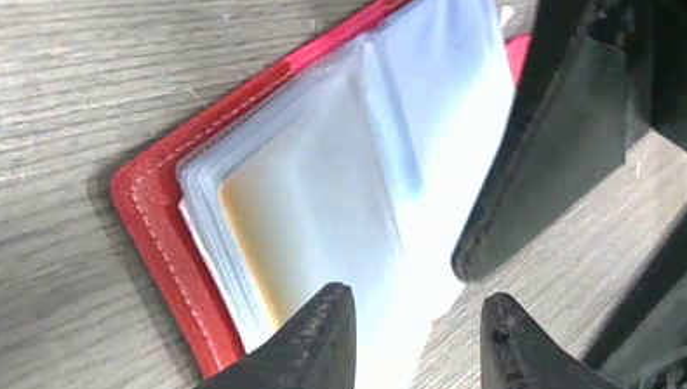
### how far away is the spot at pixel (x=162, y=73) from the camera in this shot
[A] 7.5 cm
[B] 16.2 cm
B

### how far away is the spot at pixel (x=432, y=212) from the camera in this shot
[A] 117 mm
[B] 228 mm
B

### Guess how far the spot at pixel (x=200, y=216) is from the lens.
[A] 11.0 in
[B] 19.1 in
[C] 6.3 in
C

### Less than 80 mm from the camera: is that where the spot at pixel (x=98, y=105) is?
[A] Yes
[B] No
B

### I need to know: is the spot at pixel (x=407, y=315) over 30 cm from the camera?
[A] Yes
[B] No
B

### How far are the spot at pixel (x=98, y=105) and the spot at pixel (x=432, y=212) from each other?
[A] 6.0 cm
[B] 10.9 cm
B

